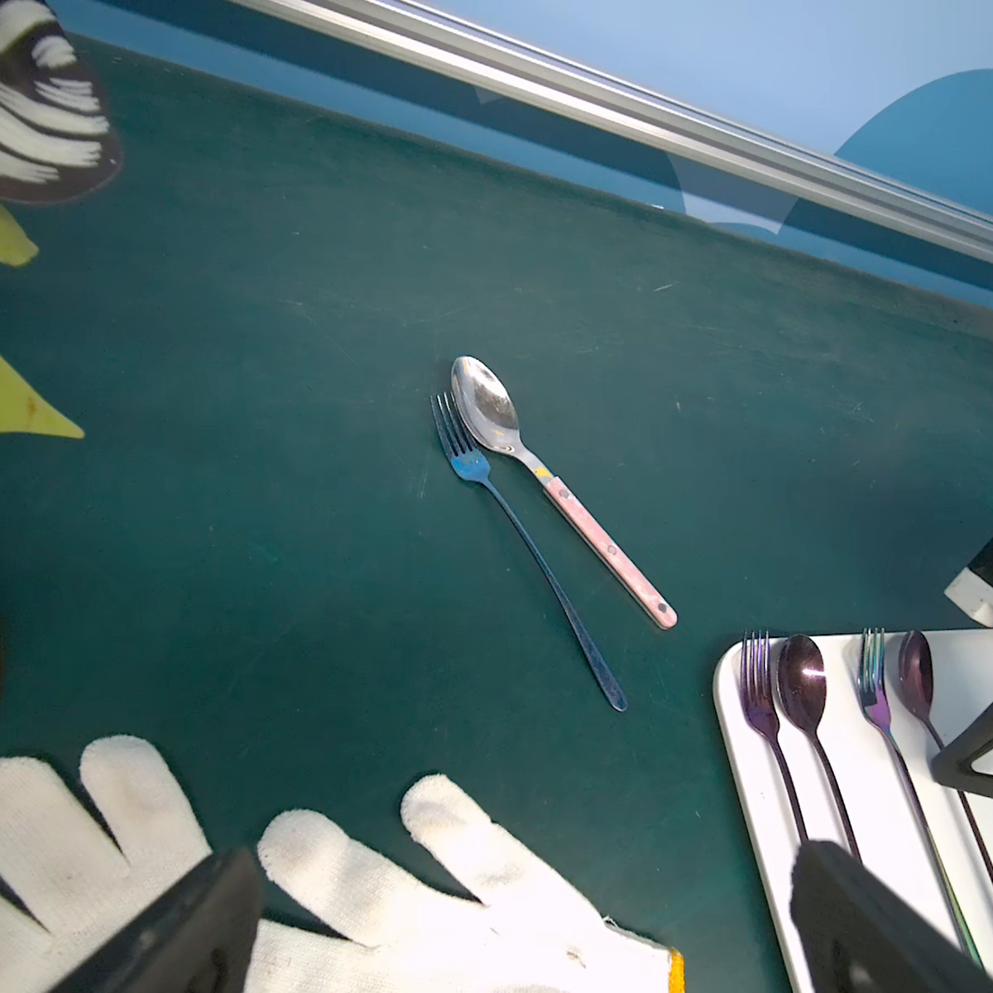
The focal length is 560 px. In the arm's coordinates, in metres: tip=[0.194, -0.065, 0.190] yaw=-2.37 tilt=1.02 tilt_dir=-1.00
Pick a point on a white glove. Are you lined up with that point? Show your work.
White glove: at (105, 843)
Going straight down, the gripper lands at: (398, 859)
Error right in the image ≈ -0.113 m
Error up in the image ≈ 0.004 m
Image right, in the arm's axes = (cos(yaw), sin(yaw)) = (cos(-2.37), sin(-2.37)) = (-0.717, -0.697)
Image up, in the arm's axes = (-sin(yaw), cos(yaw)) = (0.697, -0.717)
Move = error right * image right + error up * image up = -0.113 * (-0.717, -0.697) + 0.004 * (0.697, -0.717) = (0.084, 0.076) m
Goal = tip + move = (0.194, -0.065) + (0.084, 0.076) = (0.278, 0.011) m
Distance to move = sqrt(0.084^2 + 0.076^2) = 0.113 m
Lined up (within 0.02 m)? 0.113 >= 0.02, so no
